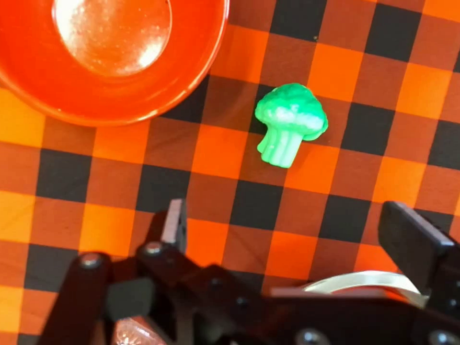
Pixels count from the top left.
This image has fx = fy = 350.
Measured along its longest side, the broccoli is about 62 millimeters.
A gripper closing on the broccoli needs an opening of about 43 millimeters.
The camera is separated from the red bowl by 258 millimeters.
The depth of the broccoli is 241 millimeters.
